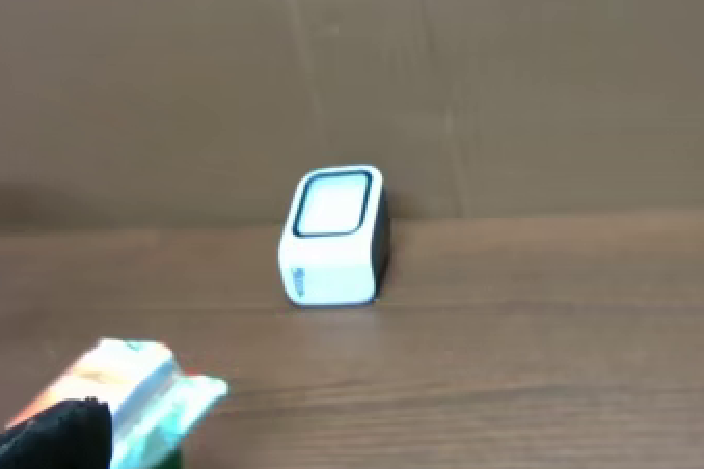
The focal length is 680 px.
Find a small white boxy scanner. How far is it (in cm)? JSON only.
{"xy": [339, 225], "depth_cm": 63.0}
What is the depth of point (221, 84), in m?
0.745
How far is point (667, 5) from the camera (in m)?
0.598
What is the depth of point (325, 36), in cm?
68.9
